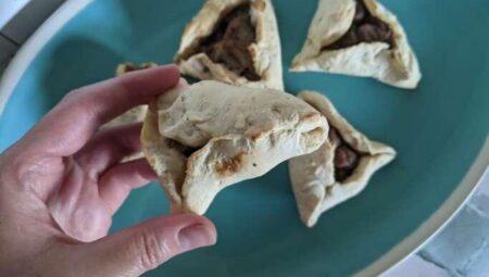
1. how long is the thing, the pastry held in hand near (224, 137)
A rough figure will do.
9 centimetres
2. Tell me the distance from the camera to the pastry held in hand near (224, 137). A rough figure will do.
46 centimetres
